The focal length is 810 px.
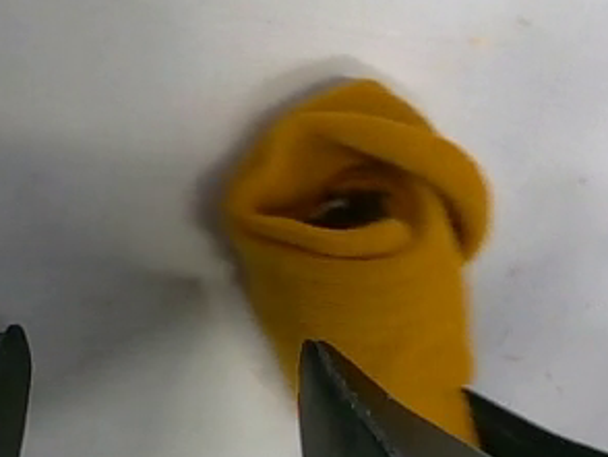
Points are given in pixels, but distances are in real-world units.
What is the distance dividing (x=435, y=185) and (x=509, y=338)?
14.4 cm

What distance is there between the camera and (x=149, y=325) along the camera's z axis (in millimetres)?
170

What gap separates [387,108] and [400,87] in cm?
1.8

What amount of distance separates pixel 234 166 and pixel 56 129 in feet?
0.147

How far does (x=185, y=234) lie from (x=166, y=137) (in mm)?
23

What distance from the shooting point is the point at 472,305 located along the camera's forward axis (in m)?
0.271

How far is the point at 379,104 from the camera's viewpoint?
7.31 inches

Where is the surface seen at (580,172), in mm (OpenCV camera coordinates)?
(93, -19, 291)

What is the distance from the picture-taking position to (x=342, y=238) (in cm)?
15.9

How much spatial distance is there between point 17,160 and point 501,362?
0.708 feet

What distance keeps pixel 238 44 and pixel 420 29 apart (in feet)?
0.190

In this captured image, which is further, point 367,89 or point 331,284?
point 367,89

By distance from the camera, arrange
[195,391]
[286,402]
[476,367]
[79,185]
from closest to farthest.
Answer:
[79,185] < [195,391] < [286,402] < [476,367]

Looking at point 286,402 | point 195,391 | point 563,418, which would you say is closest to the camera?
point 195,391

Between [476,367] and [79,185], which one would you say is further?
[476,367]

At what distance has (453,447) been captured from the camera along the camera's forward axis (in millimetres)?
96

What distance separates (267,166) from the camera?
16.5cm

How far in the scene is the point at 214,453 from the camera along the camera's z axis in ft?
0.664

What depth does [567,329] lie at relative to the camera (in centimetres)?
33.5

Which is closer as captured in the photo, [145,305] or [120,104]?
[120,104]

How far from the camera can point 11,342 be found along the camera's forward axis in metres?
0.133

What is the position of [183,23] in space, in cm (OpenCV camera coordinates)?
(-2.3, -3.8, 15.0)

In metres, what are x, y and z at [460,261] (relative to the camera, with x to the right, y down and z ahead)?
(0.033, 0.007, 0.182)
